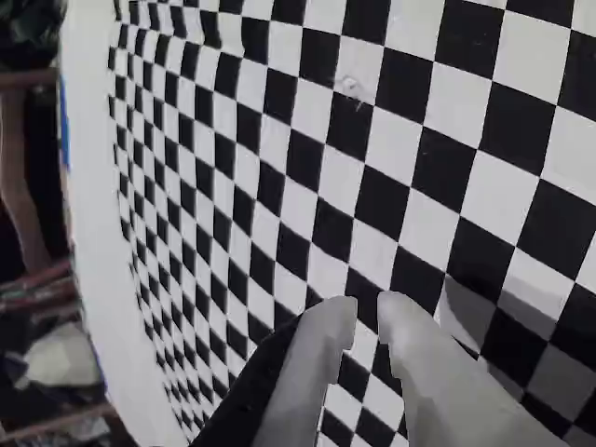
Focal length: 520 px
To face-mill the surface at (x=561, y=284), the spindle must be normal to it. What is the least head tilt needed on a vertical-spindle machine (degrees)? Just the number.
0
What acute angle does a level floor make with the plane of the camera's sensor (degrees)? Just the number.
54
